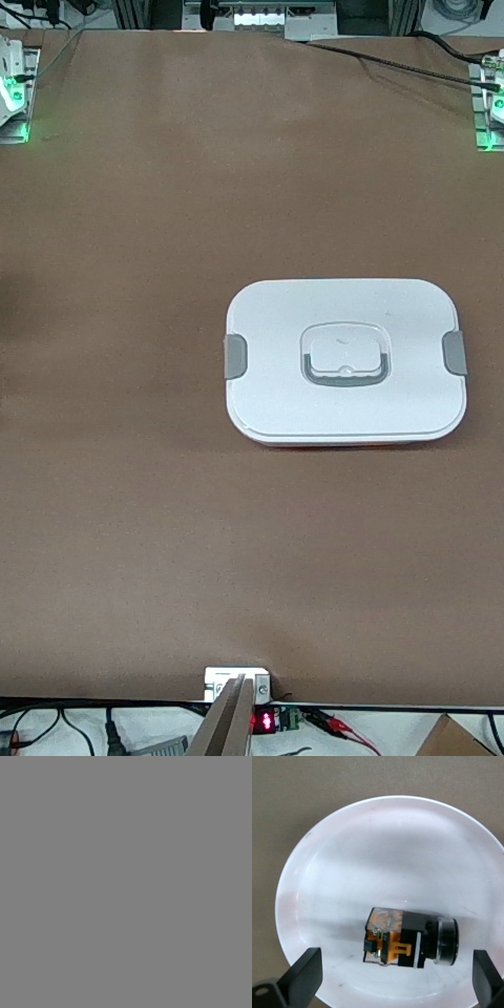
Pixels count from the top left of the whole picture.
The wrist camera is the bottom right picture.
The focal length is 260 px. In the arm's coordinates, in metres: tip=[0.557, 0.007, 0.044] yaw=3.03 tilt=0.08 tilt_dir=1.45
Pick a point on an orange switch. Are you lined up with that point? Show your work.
Orange switch: at (408, 941)
Spot straight below the gripper: (400, 945)
Offset right in the image ≈ 0.006 m
Offset up in the image ≈ 0.004 m
Image right, in the arm's axes = (cos(yaw), sin(yaw)) = (cos(3.03), sin(3.03)) = (-0.994, 0.111)
Image up, in the arm's axes = (-sin(yaw), cos(yaw)) = (-0.111, -0.994)
Move = offset right × image right + offset up × image up = 0.006 × (-0.994, 0.111) + 0.004 × (-0.111, -0.994) = (-0.006, -0.003) m
Target = tip + move = (0.557, 0.007) + (-0.006, -0.003) = (0.551, 0.004) m
Length of the move = √((-0.006)² + (-0.003)²) = 0.007 m
Lined up (within 0.02 m)? 0.007 < 0.02, so yes
